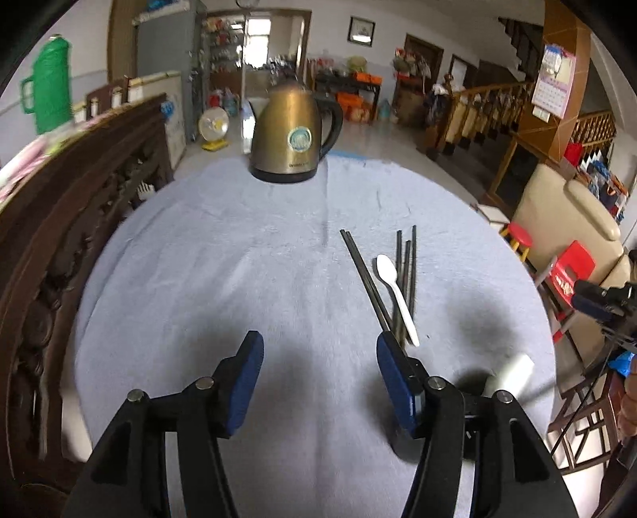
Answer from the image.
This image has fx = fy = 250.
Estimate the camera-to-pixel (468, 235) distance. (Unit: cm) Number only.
46.8
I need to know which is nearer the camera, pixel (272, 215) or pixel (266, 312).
pixel (266, 312)
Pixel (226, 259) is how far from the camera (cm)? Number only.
33.6
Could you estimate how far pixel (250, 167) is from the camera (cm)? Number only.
52.3
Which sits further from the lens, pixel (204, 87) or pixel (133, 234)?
pixel (204, 87)
